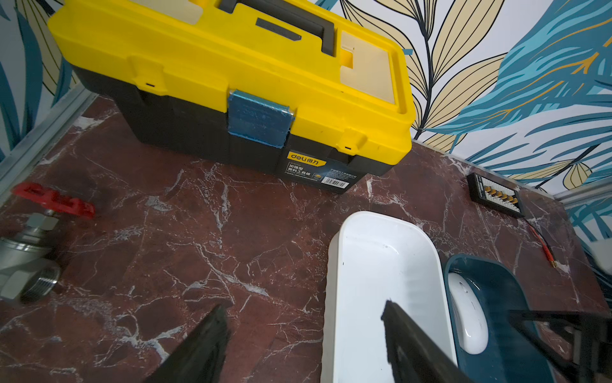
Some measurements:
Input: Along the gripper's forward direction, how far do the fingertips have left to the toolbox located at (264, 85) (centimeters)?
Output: Counting only the direction the gripper points, the toolbox located at (264, 85) is ahead of the jaw tips by 16.1 centimeters.
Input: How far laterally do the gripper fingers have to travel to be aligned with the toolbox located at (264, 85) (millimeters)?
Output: Centering the tool tip on the toolbox located at (264, 85) calls for a sideways translation of 38 millimeters to the left.
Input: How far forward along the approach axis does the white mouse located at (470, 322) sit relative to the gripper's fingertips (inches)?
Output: To be level with the white mouse located at (470, 322), the gripper must still advance 5.8 inches.
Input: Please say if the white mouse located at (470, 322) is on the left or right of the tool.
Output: With the gripper as reference, the white mouse located at (470, 322) sits to the right.
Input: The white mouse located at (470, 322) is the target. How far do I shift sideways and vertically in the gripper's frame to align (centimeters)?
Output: The alignment correction needed for the white mouse located at (470, 322) in the end effector's frame is 25.8 centimeters to the right and 23.4 centimeters down.
